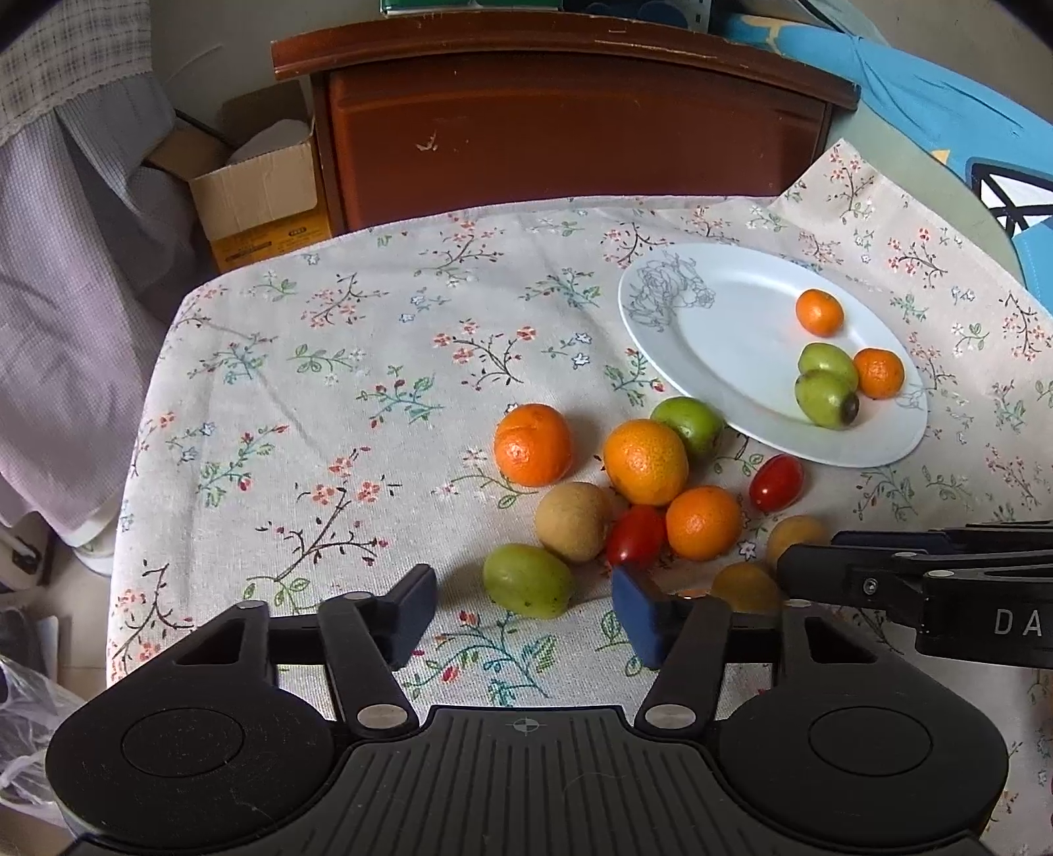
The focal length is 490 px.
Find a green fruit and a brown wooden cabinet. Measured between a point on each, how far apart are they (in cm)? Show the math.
Green fruit: pixel (526, 579), depth ≈ 15.5 cm
Brown wooden cabinet: pixel (565, 131), depth ≈ 30.7 cm
Gap across the image ≈ 28.1 cm
Depth gap = 30.7 - 15.5 = 15.2 cm
Straight-line distance = sqrt(gap across the image^2 + depth gap^2) = sqrt(28.1^2 + 15.2^2) = 31.9 cm
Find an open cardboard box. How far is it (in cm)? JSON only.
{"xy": [264, 190], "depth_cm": 36.5}
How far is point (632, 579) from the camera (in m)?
0.122
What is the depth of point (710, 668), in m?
0.074
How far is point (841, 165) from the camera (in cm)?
32.0
